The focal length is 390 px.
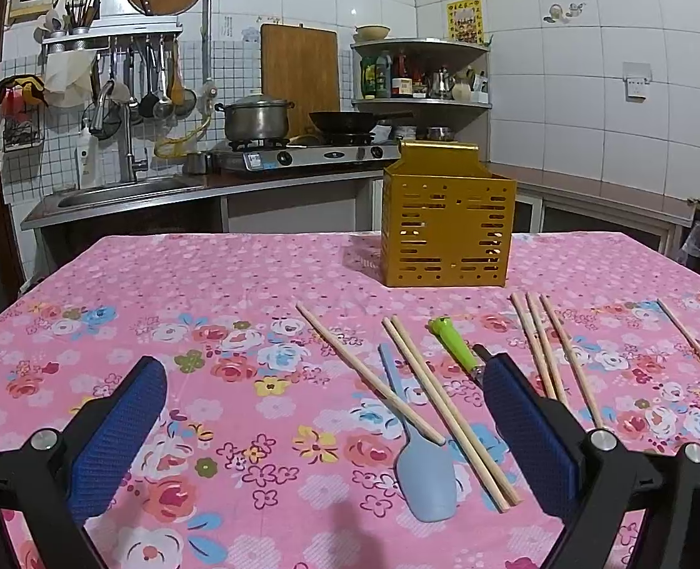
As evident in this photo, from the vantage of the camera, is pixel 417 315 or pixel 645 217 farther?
pixel 645 217

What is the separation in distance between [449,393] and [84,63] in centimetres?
153.1

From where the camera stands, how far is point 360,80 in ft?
6.21

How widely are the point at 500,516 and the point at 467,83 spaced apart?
6.764ft

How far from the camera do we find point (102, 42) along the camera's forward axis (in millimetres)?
1047

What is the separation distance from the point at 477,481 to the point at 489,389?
0.400 ft

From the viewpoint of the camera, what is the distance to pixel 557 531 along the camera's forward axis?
0.502 feet

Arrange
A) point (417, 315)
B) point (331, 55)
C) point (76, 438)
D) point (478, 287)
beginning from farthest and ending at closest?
point (331, 55), point (478, 287), point (417, 315), point (76, 438)

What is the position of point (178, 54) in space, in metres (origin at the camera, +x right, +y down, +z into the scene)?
(-0.714, -0.963, 1.300)

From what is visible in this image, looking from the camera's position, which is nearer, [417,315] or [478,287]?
[417,315]

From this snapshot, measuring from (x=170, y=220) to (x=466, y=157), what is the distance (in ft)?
3.14

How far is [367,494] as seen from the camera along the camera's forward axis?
0.623 feet

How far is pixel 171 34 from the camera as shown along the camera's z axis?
1.21 metres

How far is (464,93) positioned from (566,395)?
6.171ft

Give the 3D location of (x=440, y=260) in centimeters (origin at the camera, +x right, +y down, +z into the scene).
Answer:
(10.7, -2.7, 44.4)

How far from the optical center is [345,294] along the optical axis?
0.42 meters

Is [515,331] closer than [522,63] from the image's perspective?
Yes

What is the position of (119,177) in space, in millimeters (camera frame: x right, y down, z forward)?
(-936, -421, 1325)

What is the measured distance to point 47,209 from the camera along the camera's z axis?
894 millimetres

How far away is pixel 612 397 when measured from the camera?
250mm

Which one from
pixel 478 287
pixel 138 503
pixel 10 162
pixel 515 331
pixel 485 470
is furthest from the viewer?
pixel 10 162

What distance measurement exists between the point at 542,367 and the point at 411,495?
0.17m

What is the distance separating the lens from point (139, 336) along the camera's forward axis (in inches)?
12.52
